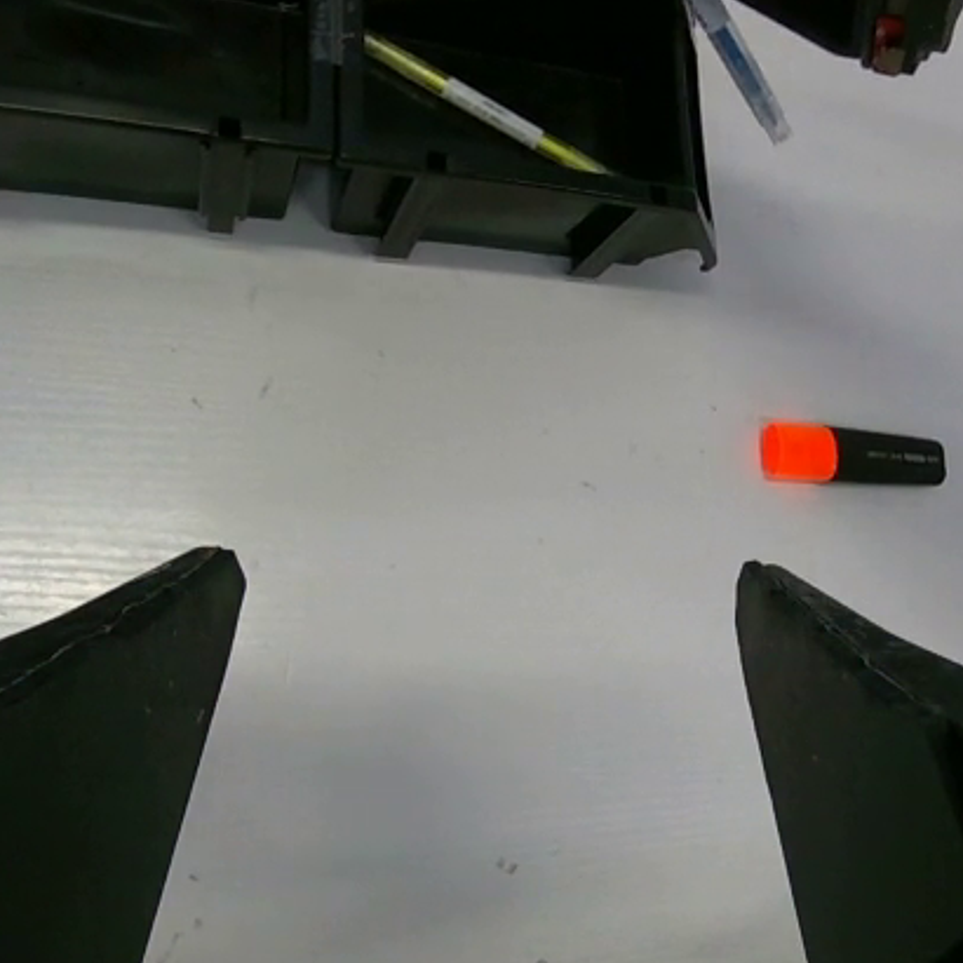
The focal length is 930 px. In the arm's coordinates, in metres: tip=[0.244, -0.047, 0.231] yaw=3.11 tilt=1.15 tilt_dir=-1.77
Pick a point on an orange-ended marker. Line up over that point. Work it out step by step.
Orange-ended marker: at (797, 452)
Spot straight below the gripper: (299, 646)
Error right in the picture ≈ 0.221 m
Error up in the picture ≈ 0.095 m
Picture right, in the arm's axes = (cos(yaw), sin(yaw)) = (cos(3.11), sin(3.11)) = (-1.000, 0.032)
Picture up, in the arm's axes = (-sin(yaw), cos(yaw)) = (-0.032, -1.000)
Move = error right × picture right + error up × picture up = 0.221 × (-1.000, 0.032) + 0.095 × (-0.032, -1.000) = (-0.224, -0.088) m
Goal = tip + move = (0.244, -0.047) + (-0.224, -0.088) = (0.020, -0.135) m
Distance to move = √((-0.224)² + (-0.088)²) = 0.241 m
Lined up already (within 0.02 m)? 0.241 ≥ 0.02, so no
